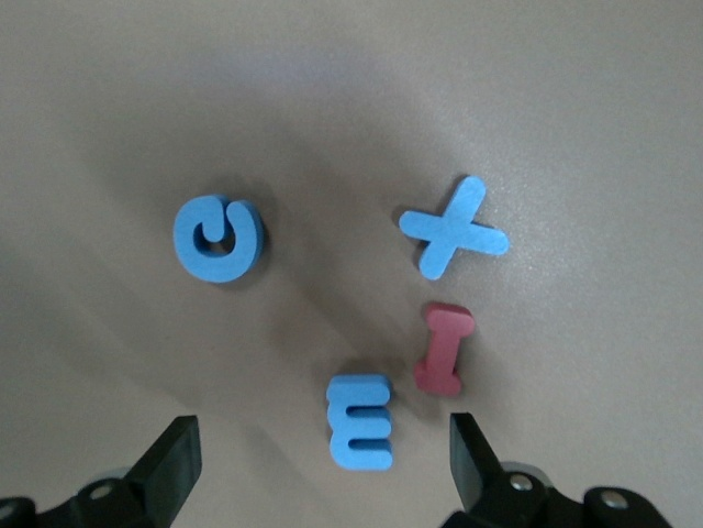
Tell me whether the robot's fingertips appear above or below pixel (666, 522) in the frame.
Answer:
above
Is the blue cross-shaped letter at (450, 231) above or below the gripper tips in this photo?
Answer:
above
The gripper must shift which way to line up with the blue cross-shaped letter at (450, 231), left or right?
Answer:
right
